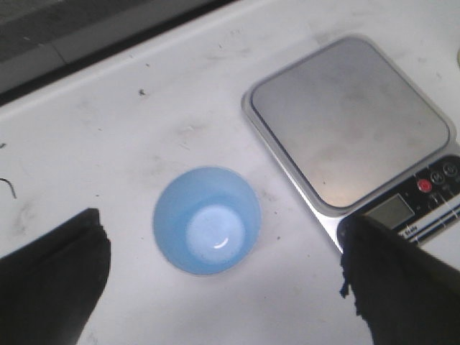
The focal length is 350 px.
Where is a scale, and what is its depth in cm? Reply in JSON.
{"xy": [361, 143], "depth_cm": 30.3}
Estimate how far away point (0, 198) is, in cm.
33.5
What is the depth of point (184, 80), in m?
0.378
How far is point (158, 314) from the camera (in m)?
0.294
